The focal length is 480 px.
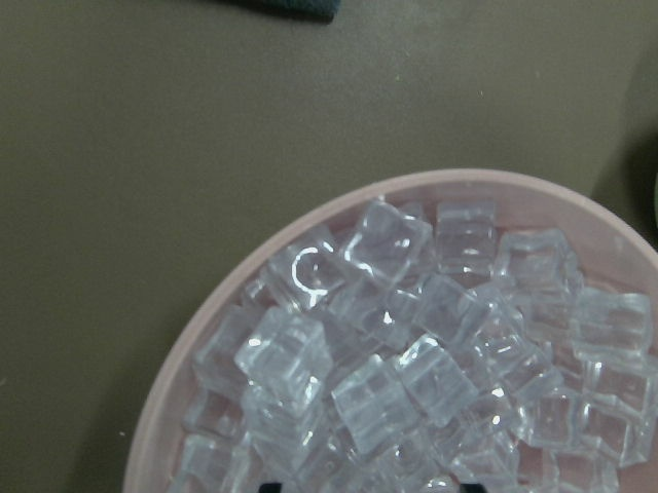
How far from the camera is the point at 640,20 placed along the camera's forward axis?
266 millimetres

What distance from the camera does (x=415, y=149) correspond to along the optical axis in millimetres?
240

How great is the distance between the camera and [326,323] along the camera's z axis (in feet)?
0.61

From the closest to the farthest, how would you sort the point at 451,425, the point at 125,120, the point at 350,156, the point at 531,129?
1. the point at 451,425
2. the point at 125,120
3. the point at 350,156
4. the point at 531,129

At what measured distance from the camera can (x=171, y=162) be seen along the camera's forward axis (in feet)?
0.70

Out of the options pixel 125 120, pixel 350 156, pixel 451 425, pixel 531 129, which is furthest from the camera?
pixel 531 129

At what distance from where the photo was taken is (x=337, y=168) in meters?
0.23

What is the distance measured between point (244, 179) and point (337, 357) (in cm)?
9.3

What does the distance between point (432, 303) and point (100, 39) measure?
180 millimetres

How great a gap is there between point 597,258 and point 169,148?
206 mm

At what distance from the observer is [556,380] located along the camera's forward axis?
200mm

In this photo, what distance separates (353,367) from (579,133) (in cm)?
18.5

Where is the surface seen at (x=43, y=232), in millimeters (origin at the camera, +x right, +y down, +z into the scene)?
(-123, -5, 204)

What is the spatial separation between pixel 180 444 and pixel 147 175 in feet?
0.38

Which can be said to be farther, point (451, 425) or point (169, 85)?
point (169, 85)

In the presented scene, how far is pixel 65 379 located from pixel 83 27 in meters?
0.15

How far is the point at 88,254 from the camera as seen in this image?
0.684 feet

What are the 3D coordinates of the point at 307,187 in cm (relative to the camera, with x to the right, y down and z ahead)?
(-1.1, -2.8, 22.8)

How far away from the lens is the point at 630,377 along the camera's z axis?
0.655 ft

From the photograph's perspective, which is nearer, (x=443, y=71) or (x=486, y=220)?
(x=486, y=220)

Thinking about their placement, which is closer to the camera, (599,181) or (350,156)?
(350,156)

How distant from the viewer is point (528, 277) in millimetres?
206

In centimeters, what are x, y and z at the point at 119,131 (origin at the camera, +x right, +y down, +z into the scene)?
(-9.2, -5.0, 20.8)
